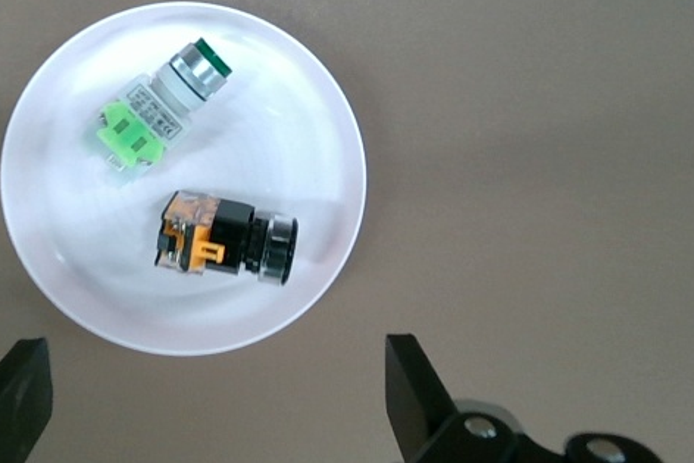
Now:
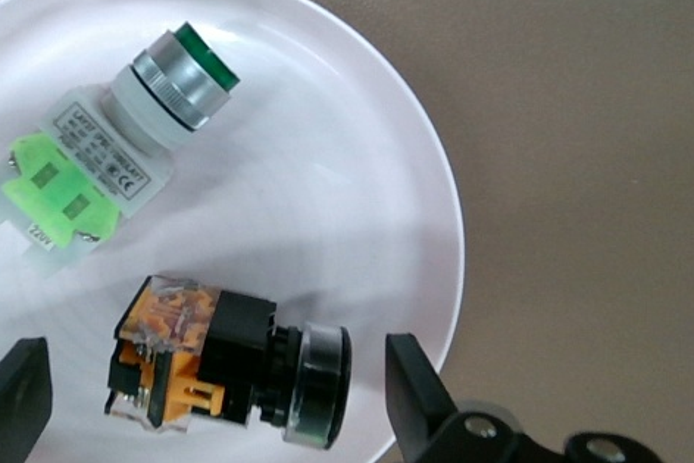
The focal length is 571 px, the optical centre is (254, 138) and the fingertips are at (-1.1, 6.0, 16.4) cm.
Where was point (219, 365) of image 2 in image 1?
[221, 235]
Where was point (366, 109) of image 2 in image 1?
[309, 89]
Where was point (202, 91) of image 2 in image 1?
[210, 78]
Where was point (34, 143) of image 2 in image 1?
[115, 107]
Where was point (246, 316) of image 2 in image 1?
[237, 211]
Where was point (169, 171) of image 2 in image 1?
[191, 124]
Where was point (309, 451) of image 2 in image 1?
[272, 288]
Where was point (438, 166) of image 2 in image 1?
[351, 125]
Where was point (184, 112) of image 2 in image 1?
[201, 89]
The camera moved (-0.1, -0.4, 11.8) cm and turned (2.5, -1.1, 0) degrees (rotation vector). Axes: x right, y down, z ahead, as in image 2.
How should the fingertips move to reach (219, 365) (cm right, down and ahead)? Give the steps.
Same point in image 1: (221, 235)
Lens distortion: small
Without the rotation = (221, 235) rotated by (-2.5, 1.1, 0) degrees = (232, 261)
Parallax in y = 261 − 365 = -104 px
Pixels from centre = 261 − 138 = 123 px
Depth = (focal length × move down − pixels from centre × move ahead) / parallax = (571 × (-0.4) − 123 × 11.8) / (-104) = (-228.4 − 1451.4) / (-104) = -1679.8 / (-104) = 16.2 cm
Right of the camera = (x − centre x) × depth / focal length = (219 − 254) × 16.2 / 571 = -1.0 cm
Down from the camera = (y − centre y) × depth / focal length = (365 − 138) × 16.2 / 571 = 6.4 cm
Offset = (right, down, depth) − fingertips = (-1.0, 6.4, 16.2) − (-1.1, 6.0, 16.4) = (0.1, 0.4, -0.2) cm
If I closed now, would that point be between the fingertips? yes
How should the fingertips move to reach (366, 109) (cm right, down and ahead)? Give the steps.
Same point in image 1: (309, 89)
Lens distortion: small
Without the rotation = (309, 89) rotated by (-2.5, 1.1, 0) degrees = (320, 114)
Parallax in x = 320 − 366 = -46 px
Pixels from centre = 320 − 254 = 66 px
Depth = (focal length × move right − pixels from centre × move ahead) / parallax = (571 × (-0.1) − 66 × 11.8) / (-46) = (-57.1 − 778.8) / (-46) = -835.9 / (-46) = 18.2 cm
Right of the camera = (x − centre x) × depth / focal length = (366 − 254) × 18.2 / 571 = 3.6 cm
Down from the camera = (y − centre y) × depth / focal length = (109 − 138) × 18.2 / 571 = -0.9 cm
Offset = (right, down, depth) − fingertips = (3.6, -0.9, 18.2) − (-1.1, 6.0, 16.4) = (4.7, -6.9, 1.8) cm
If I closed now, would that point be between the fingertips? no
